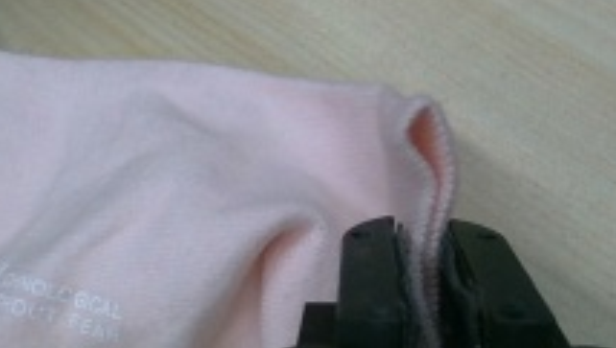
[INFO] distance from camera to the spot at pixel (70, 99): 14 centimeters
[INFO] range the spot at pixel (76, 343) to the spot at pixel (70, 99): 6 centimeters
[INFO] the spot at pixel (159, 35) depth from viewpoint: 16 centimeters
